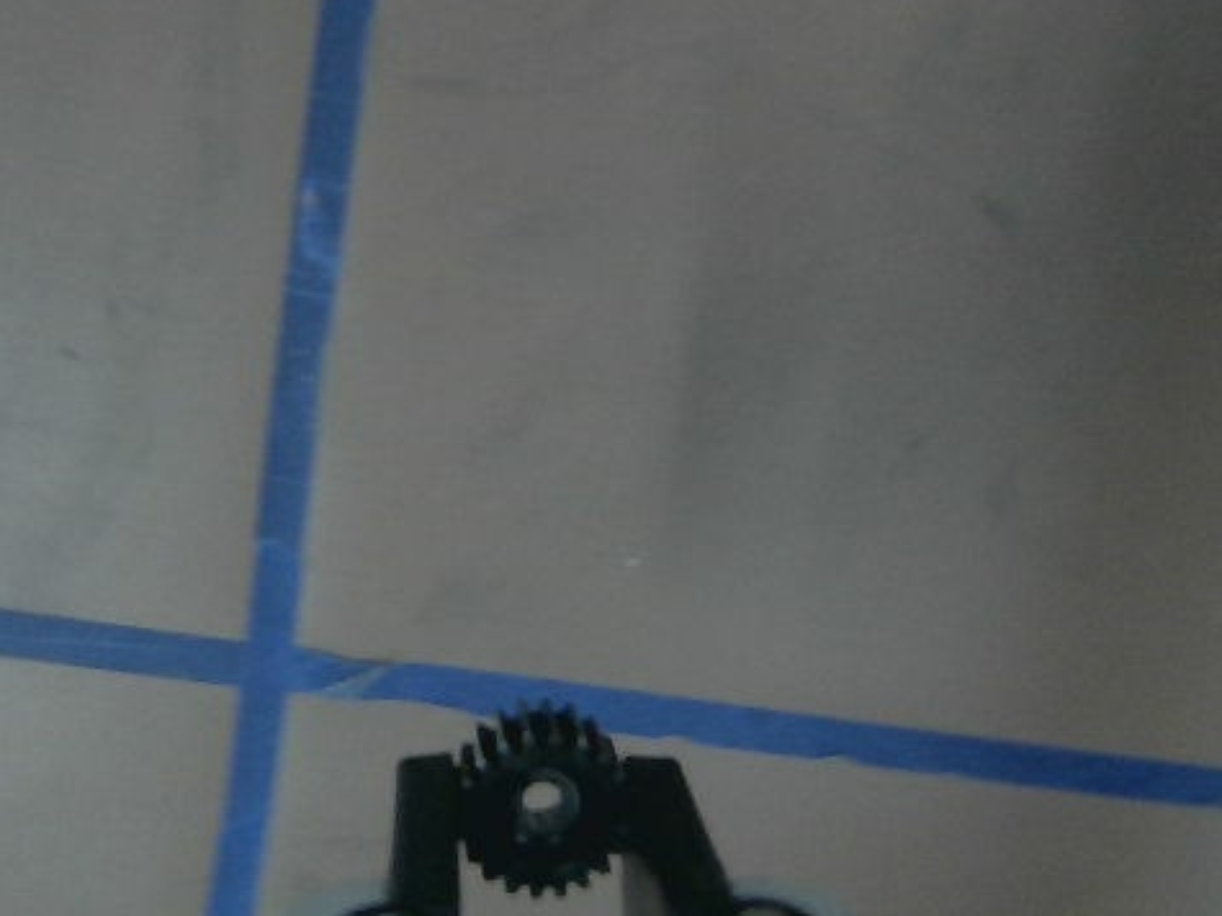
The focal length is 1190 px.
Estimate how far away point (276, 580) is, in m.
0.241
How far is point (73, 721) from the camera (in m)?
0.244
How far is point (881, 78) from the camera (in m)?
0.229
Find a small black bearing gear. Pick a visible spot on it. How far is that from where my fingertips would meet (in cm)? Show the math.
Where the fingertips would meet: at (540, 840), depth ≈ 16.0 cm
Small black bearing gear: at (544, 773), depth ≈ 14.6 cm
Ahead = object depth - fingertip depth = 14.6 - 16.0 = -1.4 cm
Right of the fingertips ≈ -0.1 cm
Down from the fingertips ≈ -1.4 cm
Straight-line distance = √(ahead² + right² + down²) = √((-1.4)² + (-0.1)² + (-1.4)²) = 2.0 cm
